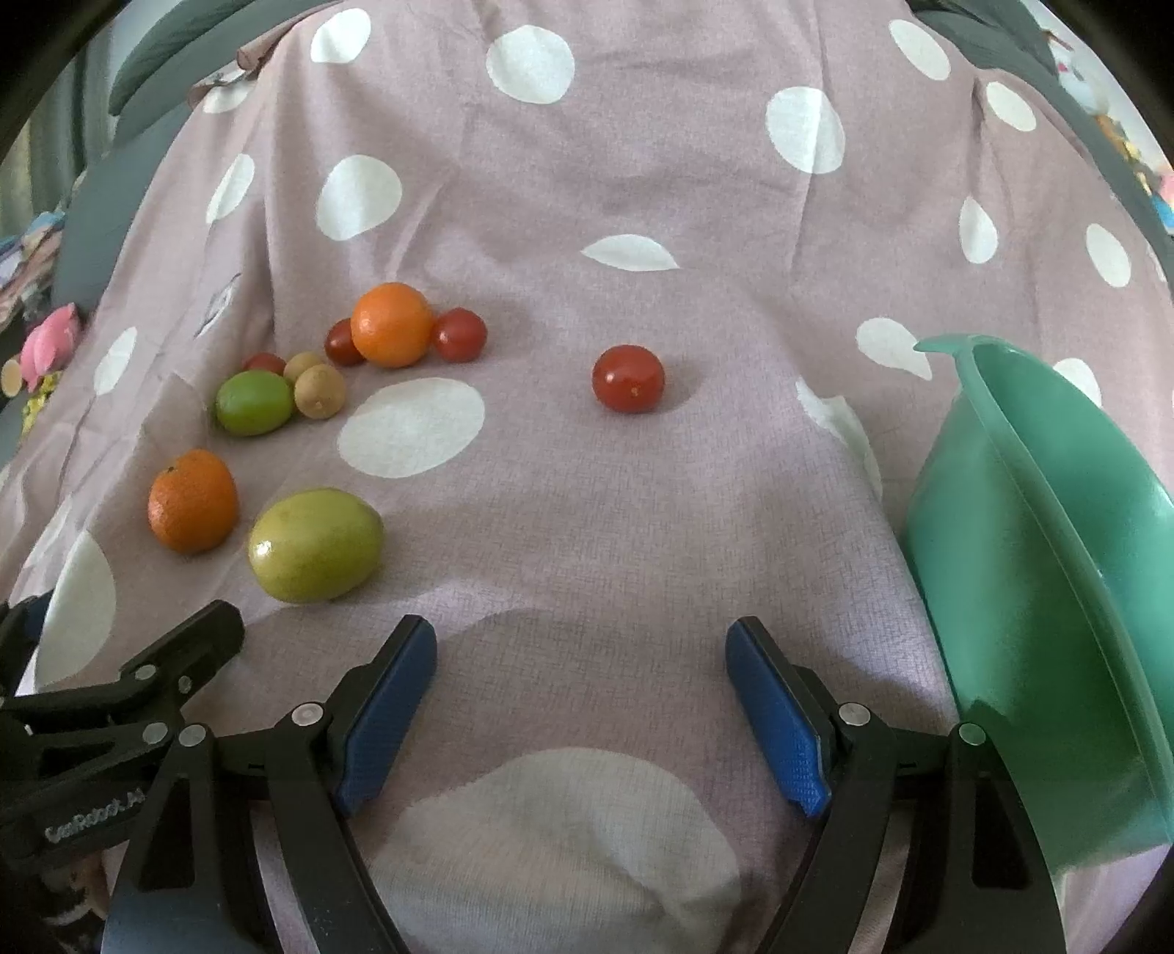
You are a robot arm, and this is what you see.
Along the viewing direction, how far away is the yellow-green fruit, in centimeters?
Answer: 10.6 centimeters
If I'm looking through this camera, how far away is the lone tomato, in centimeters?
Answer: 17.5 centimeters
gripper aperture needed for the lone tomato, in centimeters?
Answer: 3.0 centimeters
